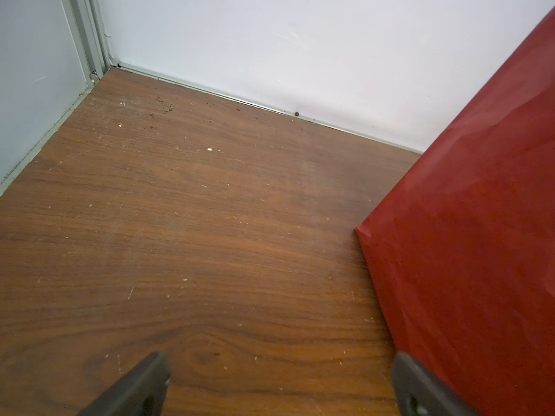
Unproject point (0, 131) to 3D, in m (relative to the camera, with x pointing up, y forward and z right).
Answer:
(0.073, 0.237, -0.281)

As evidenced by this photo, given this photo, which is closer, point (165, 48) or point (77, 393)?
point (77, 393)

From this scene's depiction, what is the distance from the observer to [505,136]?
146 mm

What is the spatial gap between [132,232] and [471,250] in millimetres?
271

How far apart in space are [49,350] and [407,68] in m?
0.570

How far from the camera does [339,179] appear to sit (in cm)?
35.5

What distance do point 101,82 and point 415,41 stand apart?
495 millimetres

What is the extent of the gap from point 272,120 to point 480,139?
0.303 metres

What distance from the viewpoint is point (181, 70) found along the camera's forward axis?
402mm

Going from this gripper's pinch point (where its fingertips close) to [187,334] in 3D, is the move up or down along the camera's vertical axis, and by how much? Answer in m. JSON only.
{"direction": "down", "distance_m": 0.038}

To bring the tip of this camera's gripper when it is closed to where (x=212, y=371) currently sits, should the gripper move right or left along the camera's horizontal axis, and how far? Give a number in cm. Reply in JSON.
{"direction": "left", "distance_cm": 4.7}

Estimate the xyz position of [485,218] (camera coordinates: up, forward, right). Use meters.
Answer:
(-0.006, 0.150, 0.133)

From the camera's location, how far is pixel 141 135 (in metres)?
0.298

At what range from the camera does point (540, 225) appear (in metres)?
0.124

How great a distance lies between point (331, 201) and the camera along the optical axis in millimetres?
319

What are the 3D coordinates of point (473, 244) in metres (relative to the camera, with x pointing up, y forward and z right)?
(-0.023, 0.155, 0.131)

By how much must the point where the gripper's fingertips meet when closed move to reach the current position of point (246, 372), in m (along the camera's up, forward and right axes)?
(-0.062, 0.078, -0.024)

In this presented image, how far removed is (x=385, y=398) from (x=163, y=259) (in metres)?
0.218

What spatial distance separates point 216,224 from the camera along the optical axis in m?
0.245

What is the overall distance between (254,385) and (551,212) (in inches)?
8.06

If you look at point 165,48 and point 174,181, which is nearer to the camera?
point 174,181

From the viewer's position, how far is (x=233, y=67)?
40.7 cm

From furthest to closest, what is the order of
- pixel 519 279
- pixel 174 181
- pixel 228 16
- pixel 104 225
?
pixel 228 16, pixel 174 181, pixel 104 225, pixel 519 279

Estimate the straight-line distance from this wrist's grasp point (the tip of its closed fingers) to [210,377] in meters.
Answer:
0.104

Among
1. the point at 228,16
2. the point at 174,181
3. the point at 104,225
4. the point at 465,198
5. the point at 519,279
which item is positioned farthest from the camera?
the point at 228,16

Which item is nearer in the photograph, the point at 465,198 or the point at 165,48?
the point at 465,198

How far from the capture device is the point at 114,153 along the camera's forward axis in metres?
0.268
